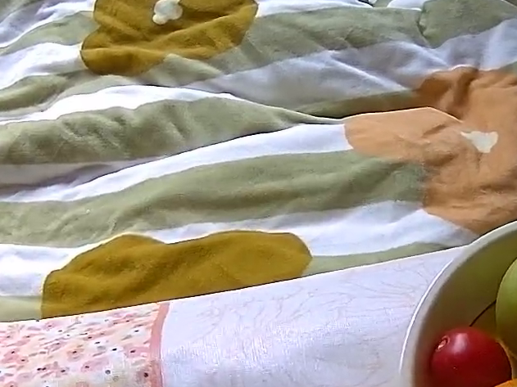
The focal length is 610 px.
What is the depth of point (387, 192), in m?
0.59
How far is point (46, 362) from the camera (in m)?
0.28
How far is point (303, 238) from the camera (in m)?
0.56
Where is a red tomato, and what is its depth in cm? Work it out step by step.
Pixel: (469, 360)
Edge pixels: (433, 382), (499, 342)
Span in the image = √((499 - 433)² + (382 - 342)²) = 77 px
True span ≈ 3.2 cm
Depth = focal length · true span / span in the image = 610 · 3.2 / 77 = 25.4 cm
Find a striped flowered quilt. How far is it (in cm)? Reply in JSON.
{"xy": [97, 135], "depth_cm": 66.3}
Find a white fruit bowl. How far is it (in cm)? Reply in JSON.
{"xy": [460, 298], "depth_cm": 26.4}
